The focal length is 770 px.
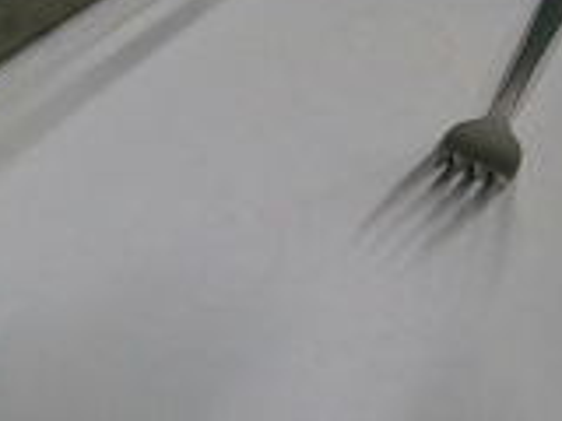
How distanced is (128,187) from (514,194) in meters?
0.11

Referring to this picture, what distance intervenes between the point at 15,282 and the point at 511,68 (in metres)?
0.18

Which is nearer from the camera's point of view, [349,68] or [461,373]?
[461,373]

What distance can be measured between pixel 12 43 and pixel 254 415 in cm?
14.1

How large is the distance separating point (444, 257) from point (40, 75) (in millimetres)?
134

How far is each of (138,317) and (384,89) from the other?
0.12 metres

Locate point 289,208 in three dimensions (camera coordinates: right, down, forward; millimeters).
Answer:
(2, 0, 208)

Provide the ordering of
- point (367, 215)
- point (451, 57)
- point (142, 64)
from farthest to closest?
1. point (451, 57)
2. point (142, 64)
3. point (367, 215)

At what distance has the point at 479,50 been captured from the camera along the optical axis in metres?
0.28

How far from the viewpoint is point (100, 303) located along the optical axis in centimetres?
17.8

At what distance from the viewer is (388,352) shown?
17.8cm

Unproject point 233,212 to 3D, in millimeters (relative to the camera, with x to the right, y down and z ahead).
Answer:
(-13, 1, 204)

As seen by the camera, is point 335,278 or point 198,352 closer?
point 198,352

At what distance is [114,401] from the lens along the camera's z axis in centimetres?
16.0

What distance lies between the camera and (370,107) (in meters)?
0.24

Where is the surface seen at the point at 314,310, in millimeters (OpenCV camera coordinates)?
(8, 24, 184)

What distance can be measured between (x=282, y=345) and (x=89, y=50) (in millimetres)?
127

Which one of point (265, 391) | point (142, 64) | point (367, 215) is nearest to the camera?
point (265, 391)

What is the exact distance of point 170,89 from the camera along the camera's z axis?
23.9cm

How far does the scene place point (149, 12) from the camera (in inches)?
10.55

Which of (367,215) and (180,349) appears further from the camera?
(367,215)

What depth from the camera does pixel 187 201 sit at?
0.673 feet

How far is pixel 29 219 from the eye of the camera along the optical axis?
0.637 ft
